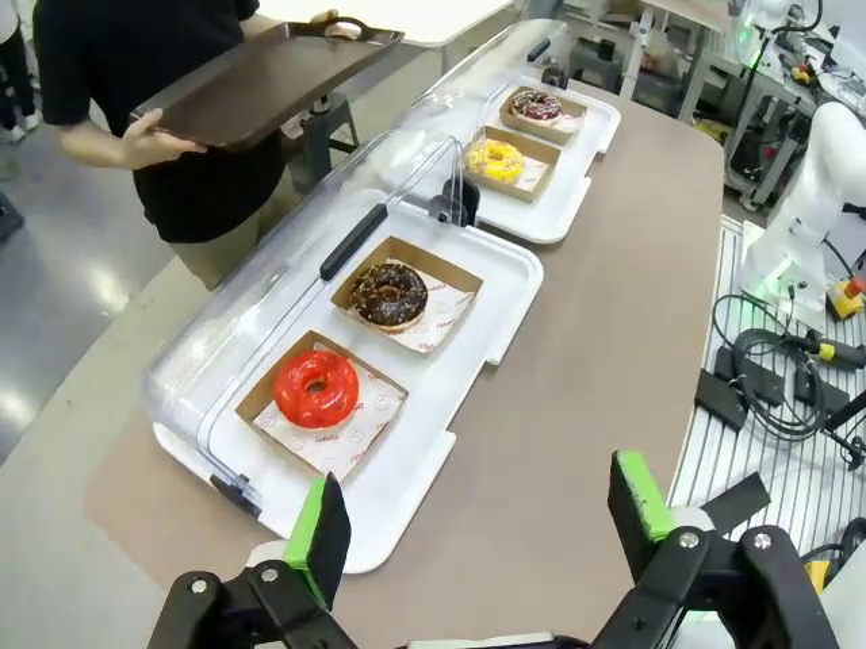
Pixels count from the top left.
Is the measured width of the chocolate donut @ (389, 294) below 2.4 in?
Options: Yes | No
No
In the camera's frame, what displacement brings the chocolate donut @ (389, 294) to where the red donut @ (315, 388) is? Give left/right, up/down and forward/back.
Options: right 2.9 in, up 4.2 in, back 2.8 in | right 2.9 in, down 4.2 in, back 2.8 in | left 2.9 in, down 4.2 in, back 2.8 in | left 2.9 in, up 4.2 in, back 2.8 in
left 2.9 in, down 4.2 in, back 2.8 in
